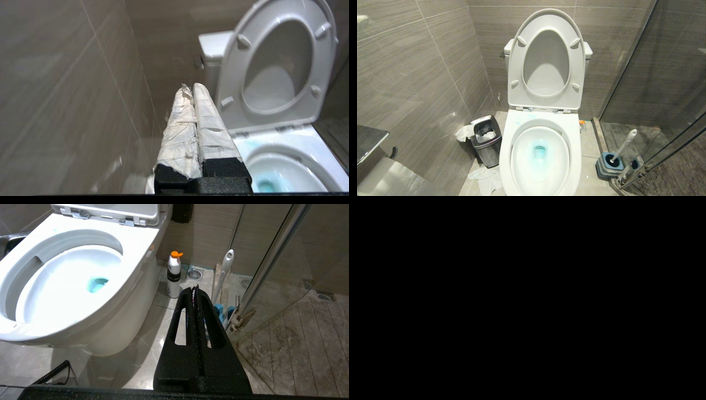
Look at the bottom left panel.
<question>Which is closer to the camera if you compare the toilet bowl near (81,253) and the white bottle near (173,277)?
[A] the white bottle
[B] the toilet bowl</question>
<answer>[B]</answer>
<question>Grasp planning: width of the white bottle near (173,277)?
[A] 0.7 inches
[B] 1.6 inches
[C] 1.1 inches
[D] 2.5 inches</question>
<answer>[D]</answer>
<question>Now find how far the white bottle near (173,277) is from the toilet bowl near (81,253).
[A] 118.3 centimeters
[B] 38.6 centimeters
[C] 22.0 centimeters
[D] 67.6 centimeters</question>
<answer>[B]</answer>
